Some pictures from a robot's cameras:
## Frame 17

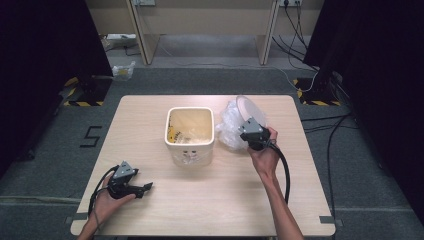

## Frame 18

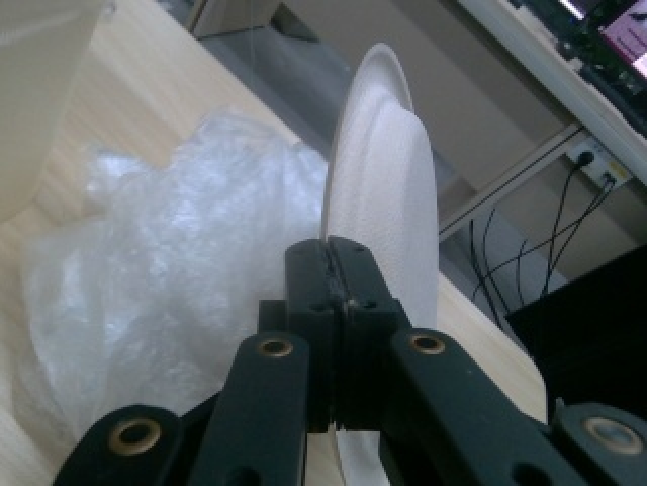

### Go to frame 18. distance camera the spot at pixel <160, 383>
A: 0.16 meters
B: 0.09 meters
A: 0.16 meters

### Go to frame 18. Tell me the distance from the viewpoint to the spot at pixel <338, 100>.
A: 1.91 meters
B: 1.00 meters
A: 1.91 meters

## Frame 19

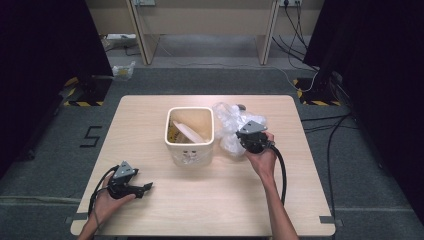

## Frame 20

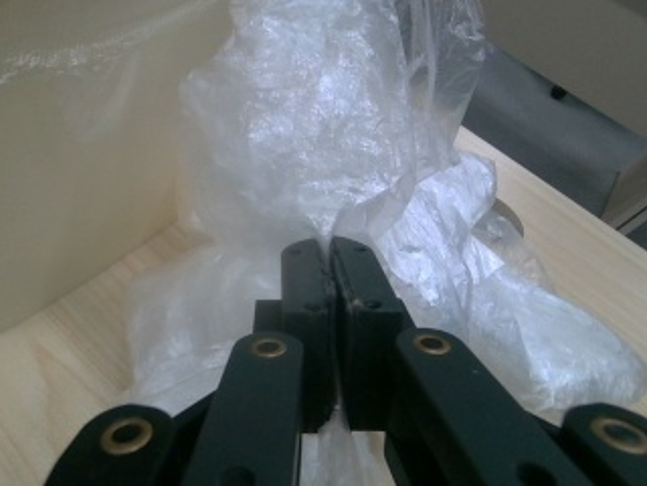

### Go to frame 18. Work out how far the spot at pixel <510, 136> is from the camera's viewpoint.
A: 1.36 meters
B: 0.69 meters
A: 1.36 meters

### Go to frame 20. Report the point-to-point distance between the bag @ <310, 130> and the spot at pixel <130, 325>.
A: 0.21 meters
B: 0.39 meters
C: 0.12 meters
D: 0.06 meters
C: 0.12 meters

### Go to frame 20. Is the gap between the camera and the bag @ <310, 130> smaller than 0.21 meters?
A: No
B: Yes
B: Yes

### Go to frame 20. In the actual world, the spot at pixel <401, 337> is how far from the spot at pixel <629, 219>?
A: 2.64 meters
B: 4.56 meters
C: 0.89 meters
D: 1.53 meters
D: 1.53 meters

